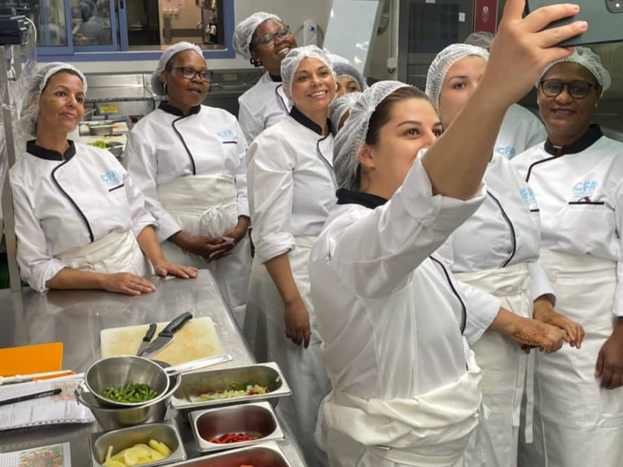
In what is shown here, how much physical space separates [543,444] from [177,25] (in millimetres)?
9297

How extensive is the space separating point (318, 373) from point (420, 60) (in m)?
1.53

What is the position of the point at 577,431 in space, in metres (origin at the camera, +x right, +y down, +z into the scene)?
(0.76, 0.57, 2.07)

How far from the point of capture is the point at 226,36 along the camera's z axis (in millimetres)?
7408

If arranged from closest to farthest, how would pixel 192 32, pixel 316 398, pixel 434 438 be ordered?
pixel 434 438
pixel 316 398
pixel 192 32

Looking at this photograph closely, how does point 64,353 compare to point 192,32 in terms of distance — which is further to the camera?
point 192,32

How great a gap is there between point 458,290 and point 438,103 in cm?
81

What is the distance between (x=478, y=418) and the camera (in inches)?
62.4

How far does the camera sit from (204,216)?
3.02 meters

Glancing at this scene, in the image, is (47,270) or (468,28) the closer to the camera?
(47,270)

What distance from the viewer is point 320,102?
2.52 metres

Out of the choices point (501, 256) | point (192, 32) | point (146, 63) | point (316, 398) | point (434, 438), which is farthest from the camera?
point (192, 32)

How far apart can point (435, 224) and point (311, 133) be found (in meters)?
1.56

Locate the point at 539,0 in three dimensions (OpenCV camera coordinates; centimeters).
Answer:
(25, -25, 78)

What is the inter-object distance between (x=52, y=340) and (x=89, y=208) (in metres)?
0.43

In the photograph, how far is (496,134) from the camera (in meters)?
0.83

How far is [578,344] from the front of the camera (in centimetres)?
197

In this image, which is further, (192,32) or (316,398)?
(192,32)

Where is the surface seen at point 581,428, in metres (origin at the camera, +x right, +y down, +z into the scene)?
(0.77, 0.56, 2.06)

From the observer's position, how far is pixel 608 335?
6.80 feet

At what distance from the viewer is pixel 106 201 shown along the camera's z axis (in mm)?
2289

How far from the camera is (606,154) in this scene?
2.05m

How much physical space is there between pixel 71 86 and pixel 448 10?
151 centimetres
